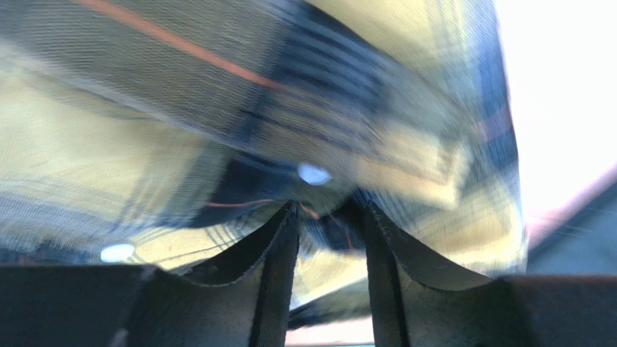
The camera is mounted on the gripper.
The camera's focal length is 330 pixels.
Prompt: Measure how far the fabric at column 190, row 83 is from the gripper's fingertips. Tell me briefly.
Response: roughly 7.6 cm

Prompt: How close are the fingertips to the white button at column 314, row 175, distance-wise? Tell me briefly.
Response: Distance is 2.1 cm.

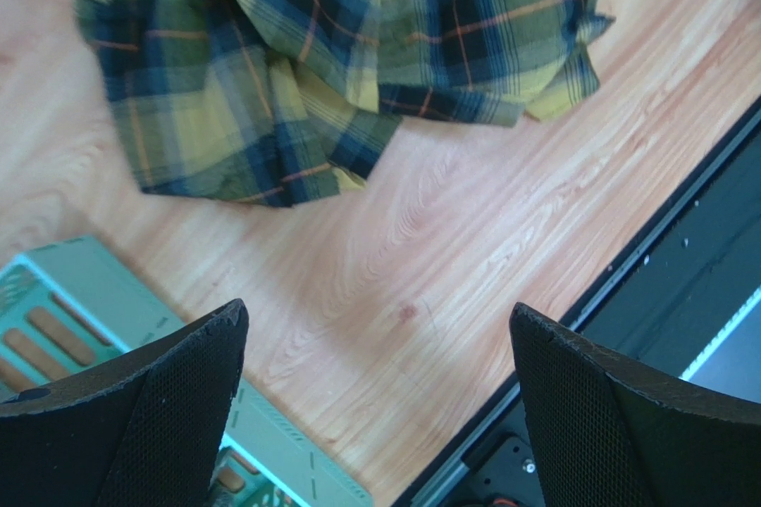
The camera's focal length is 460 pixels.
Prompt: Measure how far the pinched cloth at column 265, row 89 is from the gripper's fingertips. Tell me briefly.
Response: roughly 22.8 cm

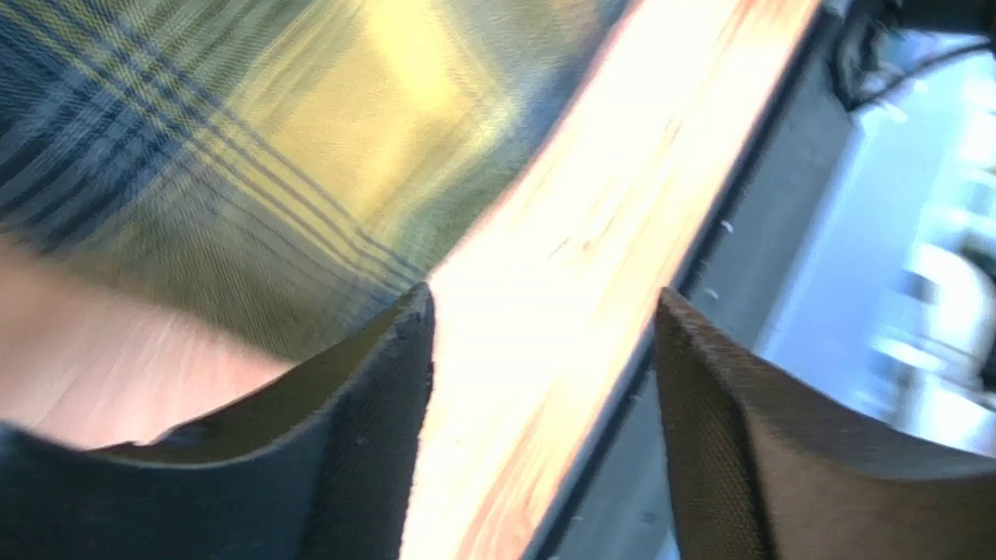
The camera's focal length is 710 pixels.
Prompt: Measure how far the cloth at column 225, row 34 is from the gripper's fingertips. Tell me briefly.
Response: roughly 8.7 cm

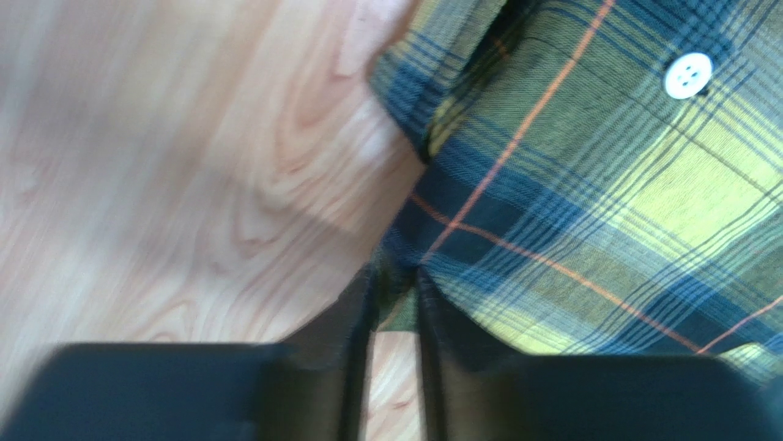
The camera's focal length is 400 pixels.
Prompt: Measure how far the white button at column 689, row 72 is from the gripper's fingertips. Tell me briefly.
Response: roughly 13.6 cm

